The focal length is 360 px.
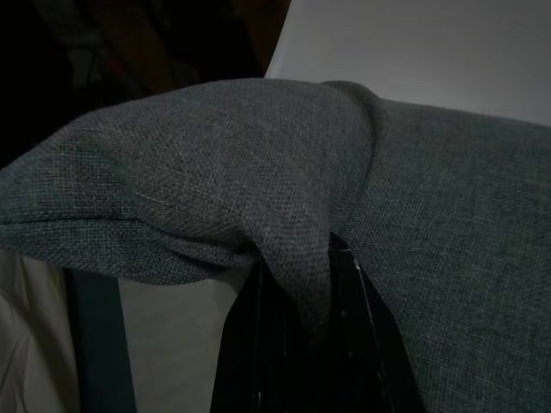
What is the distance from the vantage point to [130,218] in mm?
89

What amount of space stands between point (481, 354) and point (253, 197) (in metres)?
0.07

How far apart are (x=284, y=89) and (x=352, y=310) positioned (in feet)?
0.27

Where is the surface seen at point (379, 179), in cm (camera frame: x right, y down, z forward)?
(3.5, -0.9, 12.2)

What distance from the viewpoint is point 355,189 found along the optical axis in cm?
11.6

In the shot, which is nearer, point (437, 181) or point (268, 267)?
point (268, 267)

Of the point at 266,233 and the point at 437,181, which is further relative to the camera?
the point at 437,181

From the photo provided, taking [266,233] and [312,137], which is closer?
[266,233]

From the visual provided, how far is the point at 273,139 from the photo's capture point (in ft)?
0.30

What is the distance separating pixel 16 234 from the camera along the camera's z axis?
89 millimetres

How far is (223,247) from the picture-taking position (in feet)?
0.27

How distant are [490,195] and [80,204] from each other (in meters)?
0.12

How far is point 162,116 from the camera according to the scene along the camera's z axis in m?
0.09

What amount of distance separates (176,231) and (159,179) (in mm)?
12

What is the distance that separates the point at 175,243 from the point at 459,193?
0.09m

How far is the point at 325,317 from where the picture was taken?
0.08m

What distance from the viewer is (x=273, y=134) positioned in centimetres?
9.4

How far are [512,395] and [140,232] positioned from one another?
94mm

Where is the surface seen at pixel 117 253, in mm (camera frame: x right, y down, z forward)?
(-40, 12, 91)

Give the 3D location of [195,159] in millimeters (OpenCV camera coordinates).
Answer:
(-18, -10, 80)

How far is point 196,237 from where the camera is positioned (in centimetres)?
8.1
